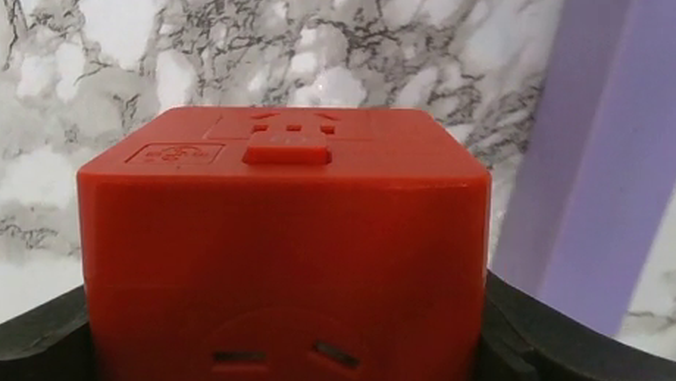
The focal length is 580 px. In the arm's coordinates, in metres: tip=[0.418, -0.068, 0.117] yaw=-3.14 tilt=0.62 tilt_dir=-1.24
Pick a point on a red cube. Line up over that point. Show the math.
Red cube: at (284, 261)
Spot straight below the gripper: (307, 248)
Gap right in the image: about 0.014 m, ignoring height (the point only appears left of the landing spot because of the viewpoint)
Gap up in the image: about 0.027 m, ignoring height (the point only appears below the landing spot because of the viewpoint)
Image right, in the arm's axes = (cos(yaw), sin(yaw)) = (cos(-3.14), sin(-3.14)) = (-1.000, -0.002)
Image up, in the arm's axes = (-sin(yaw), cos(yaw)) = (0.002, -1.000)
Move = gap right * image right + gap up * image up = 0.014 * (-1.000, -0.002) + 0.027 * (0.002, -1.000) = (-0.014, -0.027) m
Target = tip + move = (0.418, -0.068) + (-0.014, -0.027) = (0.404, -0.095) m
Distance to move = sqrt((-0.014)^2 + (-0.027)^2) = 0.030 m
Lined up already (within 0.02 m)? 0.030 >= 0.02, so no
